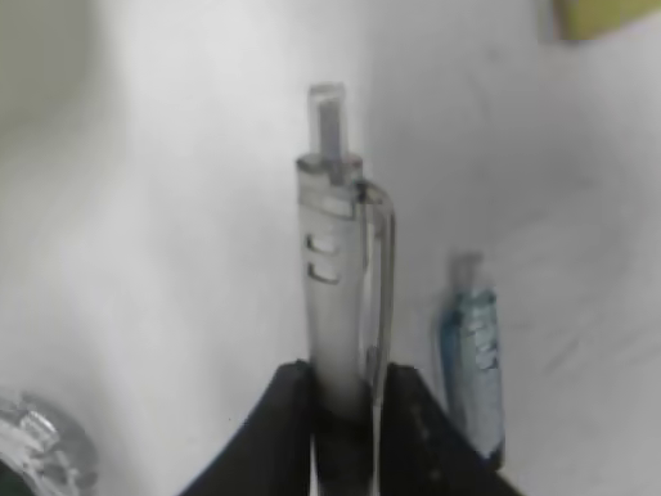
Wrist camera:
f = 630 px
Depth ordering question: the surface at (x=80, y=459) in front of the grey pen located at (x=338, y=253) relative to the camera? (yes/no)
No
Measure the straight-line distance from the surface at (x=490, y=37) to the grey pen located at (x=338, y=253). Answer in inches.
Approximately 3.4 inches
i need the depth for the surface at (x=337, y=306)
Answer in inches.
Approximately 4.4 inches
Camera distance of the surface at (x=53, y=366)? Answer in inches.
Approximately 7.6 inches
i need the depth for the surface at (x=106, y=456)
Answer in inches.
Approximately 8.0 inches
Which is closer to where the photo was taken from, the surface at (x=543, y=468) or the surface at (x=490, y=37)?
The surface at (x=490, y=37)
